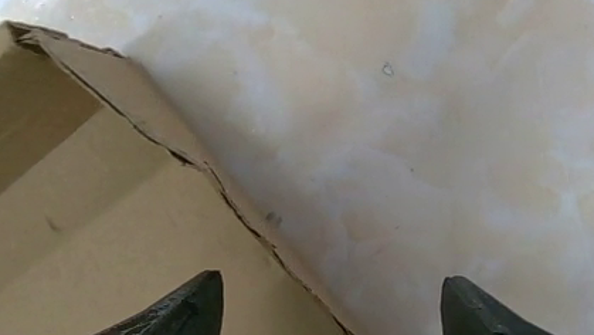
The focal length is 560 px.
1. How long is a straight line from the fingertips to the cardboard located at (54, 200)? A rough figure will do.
97 mm
